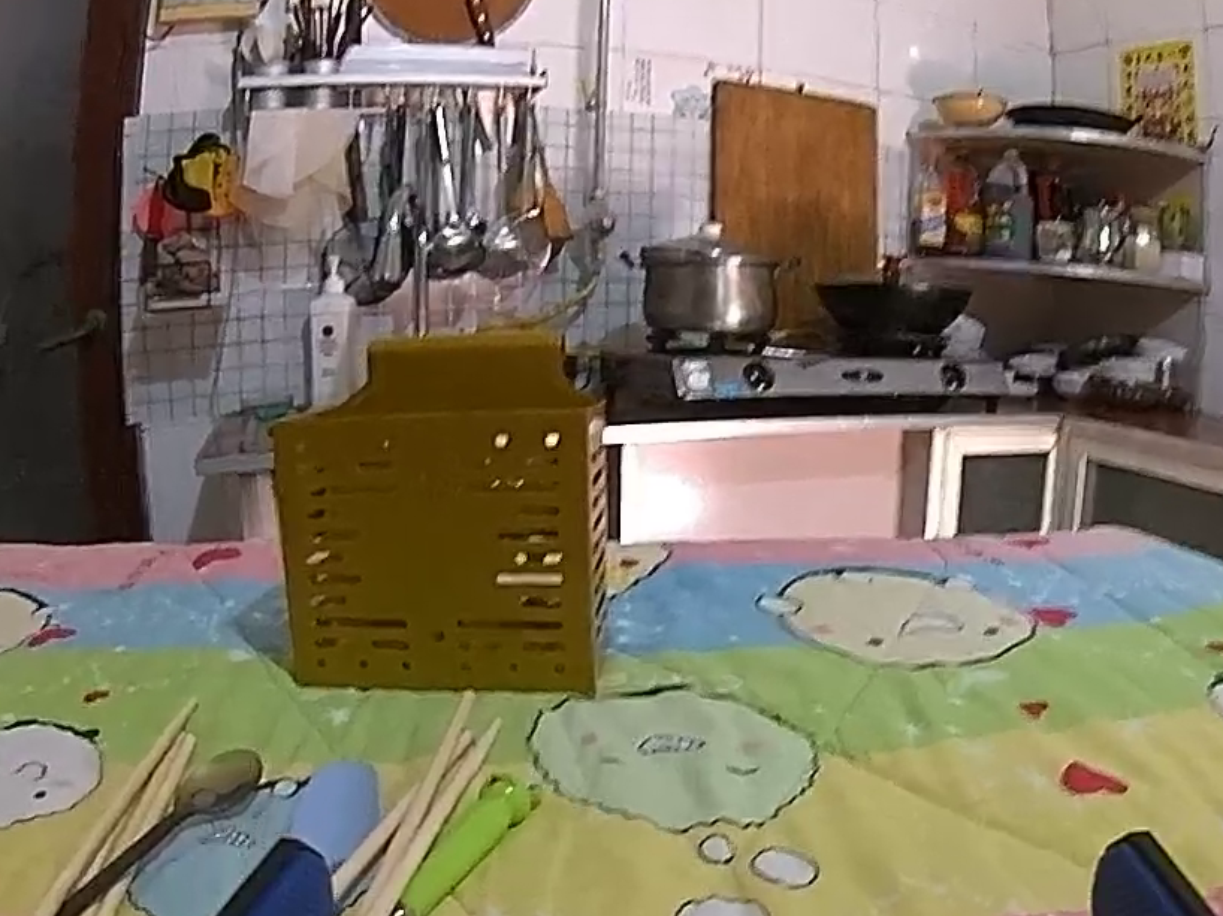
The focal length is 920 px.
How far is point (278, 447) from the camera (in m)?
0.393
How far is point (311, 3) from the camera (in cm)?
138.0
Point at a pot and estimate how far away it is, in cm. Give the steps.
Position in the image: (710, 287)
Edges: (641, 292), (774, 281)
Apparent span = sqrt((774 - 641)**2 + (292 - 281)**2) = 133 px
True span ~ 23.4 cm
Depth = focal length * true span / apparent span = 920 * 23.4 / 133 = 161.9 cm
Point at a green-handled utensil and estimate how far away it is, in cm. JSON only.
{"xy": [465, 853], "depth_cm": 28.7}
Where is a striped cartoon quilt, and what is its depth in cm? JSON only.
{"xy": [929, 785], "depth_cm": 33.6}
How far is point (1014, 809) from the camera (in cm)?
31.4
